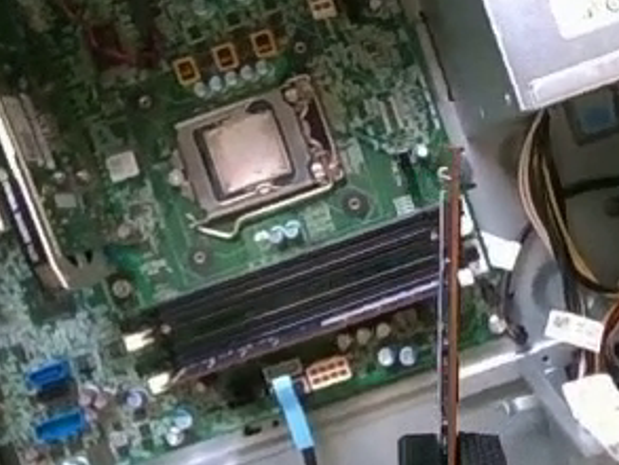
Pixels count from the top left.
Can u tell how long the CPU socket located at [256, 151] is
Answer in a sentence.
=> Along its longest axis, the CPU socket located at [256, 151] measures 6.7 cm.
Find the depth of the motherboard located at [161, 138]. Answer in a sentence.
=> From the viewpoint of this photo, the motherboard located at [161, 138] is 38.2 cm away.
What width must the gripper clear to close on the CPU socket located at [256, 151]? Answer in a sentence.
=> Width-wise, the CPU socket located at [256, 151] comes in at 4.8 cm.
Tell me how far into the scene the CPU socket located at [256, 151] sits, measured from the camera. Answer in a sentence.
=> The depth at the CPU socket located at [256, 151] is 37.7 cm.
What is the true 3D distance from the motherboard located at [161, 138] to the CPU socket located at [256, 151]? Answer in a sentence.
=> From the motherboard located at [161, 138] to the CPU socket located at [256, 151] it is 4.5 cm.
